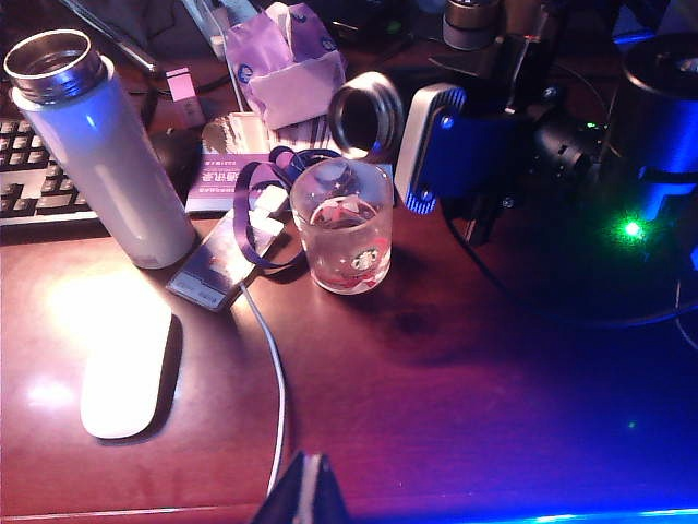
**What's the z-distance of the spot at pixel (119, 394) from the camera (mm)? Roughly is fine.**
378

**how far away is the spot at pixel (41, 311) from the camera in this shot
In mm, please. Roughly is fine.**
434

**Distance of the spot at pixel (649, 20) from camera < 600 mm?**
No

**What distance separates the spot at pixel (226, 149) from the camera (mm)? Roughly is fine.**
532

